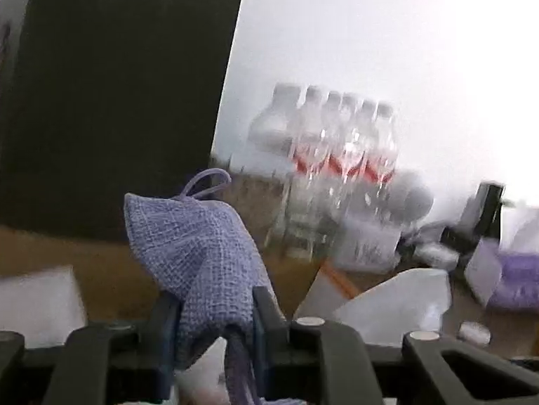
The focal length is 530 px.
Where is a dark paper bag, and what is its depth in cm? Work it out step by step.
Location: (123, 58)
Edge pixels: (11, 86), (214, 126)
Size in pixels = sqrt((214 - 11)^2 + (126 - 86)^2) = 207 px
Real size ≈ 25.0 cm
Depth = focal length * real size / size in pixels = 530 * 25.0 / 207 = 64.0 cm
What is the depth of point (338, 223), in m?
0.71
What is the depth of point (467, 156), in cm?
86.7
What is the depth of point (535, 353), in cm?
52.9
